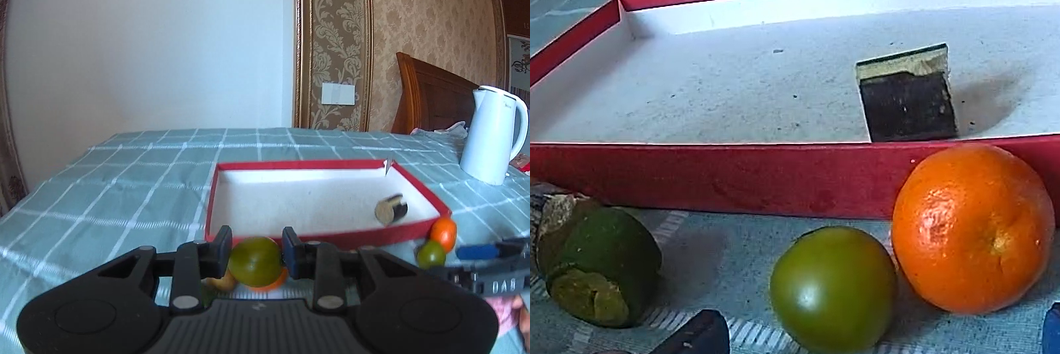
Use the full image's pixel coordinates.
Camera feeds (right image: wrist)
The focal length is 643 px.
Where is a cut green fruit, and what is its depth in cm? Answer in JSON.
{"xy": [603, 266], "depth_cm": 18.1}
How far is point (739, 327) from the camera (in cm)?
18.6
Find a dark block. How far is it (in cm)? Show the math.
Position in the image: (907, 95)
Edge pixels: (861, 101), (950, 90)
Size in pixels = sqrt((950 - 861)^2 + (101 - 90)^2) = 90 px
Physical size: about 3.3 cm
Distance from the camera = focal length * physical size / size in pixels = 643 * 3.3 / 90 = 23.6 cm
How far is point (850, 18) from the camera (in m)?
0.367
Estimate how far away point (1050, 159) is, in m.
0.182
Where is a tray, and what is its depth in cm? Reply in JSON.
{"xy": [774, 172], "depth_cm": 21.3}
